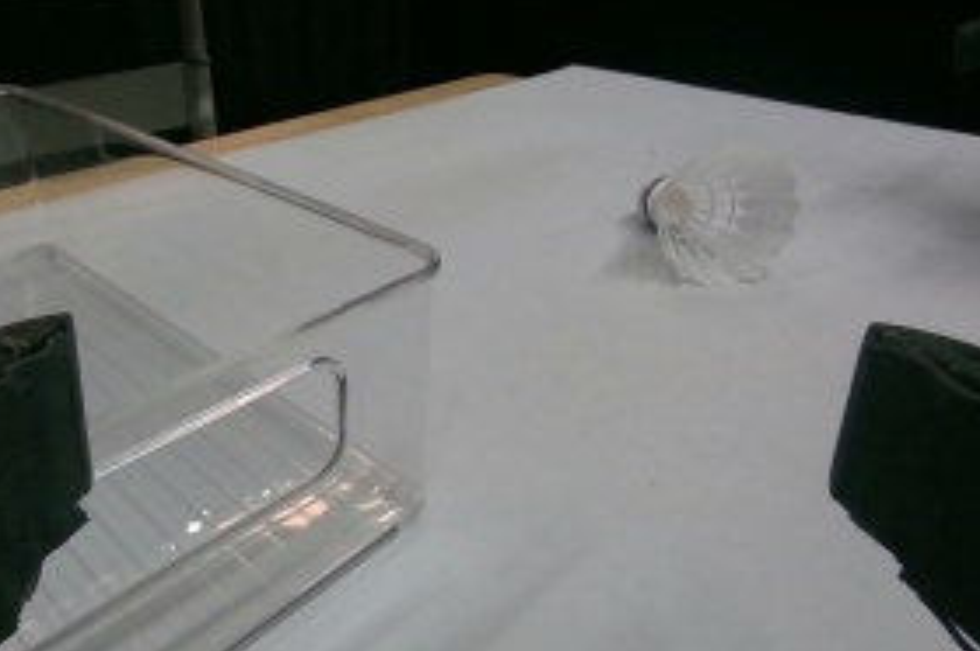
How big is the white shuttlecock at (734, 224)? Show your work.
Physical size ≈ 6.0 cm
Opposite edges: (699, 160), (761, 273)
Size in the image = √((761 - 699)² + (273 - 160)²) = 129 px
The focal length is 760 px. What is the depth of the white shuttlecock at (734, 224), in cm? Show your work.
Distance from the camera = focal length × physical size / size in the image = 760 × 6.0 / 129 = 35.3 cm
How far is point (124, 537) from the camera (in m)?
0.145
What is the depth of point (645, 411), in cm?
25.7
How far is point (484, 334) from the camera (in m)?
0.300
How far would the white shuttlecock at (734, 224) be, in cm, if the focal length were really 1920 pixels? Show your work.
Distance from the camera = focal length × physical size / size in the image = 1920 × 6.0 / 129 = 89.3 cm
